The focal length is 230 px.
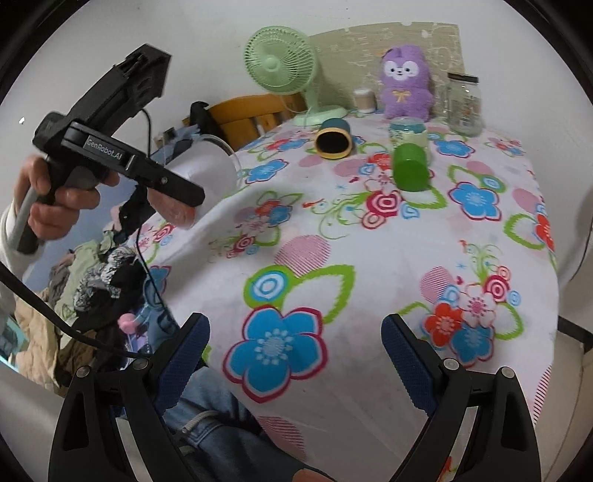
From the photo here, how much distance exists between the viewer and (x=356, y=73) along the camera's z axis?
514 mm

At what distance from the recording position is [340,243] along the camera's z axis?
0.788 feet

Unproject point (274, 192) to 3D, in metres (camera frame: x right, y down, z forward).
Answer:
(-0.034, -0.099, 0.358)

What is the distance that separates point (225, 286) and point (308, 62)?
21.76 inches

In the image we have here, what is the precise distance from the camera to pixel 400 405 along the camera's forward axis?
0.392 feet

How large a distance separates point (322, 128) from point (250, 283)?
303 mm

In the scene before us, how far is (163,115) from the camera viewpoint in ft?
3.729

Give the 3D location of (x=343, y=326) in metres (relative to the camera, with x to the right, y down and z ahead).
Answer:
(0.039, 0.060, 0.177)

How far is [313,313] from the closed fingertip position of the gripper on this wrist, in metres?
0.068

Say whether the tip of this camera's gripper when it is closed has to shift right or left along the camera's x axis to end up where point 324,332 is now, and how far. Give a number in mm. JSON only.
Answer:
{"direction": "right", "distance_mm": 23}

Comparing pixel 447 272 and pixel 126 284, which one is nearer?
pixel 447 272

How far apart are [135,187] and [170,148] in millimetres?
337

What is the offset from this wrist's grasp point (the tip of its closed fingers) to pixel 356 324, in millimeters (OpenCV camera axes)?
(49, 21, 45)

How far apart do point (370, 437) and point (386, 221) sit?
213 millimetres

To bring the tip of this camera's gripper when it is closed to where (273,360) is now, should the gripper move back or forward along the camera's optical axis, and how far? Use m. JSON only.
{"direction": "forward", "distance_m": 0.043}

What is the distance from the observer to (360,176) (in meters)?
0.321

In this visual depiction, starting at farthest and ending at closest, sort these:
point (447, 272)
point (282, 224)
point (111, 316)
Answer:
point (111, 316), point (282, 224), point (447, 272)

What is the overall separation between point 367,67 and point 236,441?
0.909 m

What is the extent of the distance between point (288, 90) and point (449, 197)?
1.677 feet

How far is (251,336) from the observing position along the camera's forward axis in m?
0.194

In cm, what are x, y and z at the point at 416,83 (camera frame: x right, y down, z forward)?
(28.9, -40.4, 37.3)

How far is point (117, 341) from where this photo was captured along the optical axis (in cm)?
59.8

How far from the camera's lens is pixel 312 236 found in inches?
10.24

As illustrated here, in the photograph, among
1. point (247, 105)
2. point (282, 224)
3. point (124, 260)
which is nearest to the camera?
point (282, 224)

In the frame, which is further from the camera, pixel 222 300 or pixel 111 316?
pixel 111 316

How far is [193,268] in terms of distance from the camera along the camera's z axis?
0.285 meters
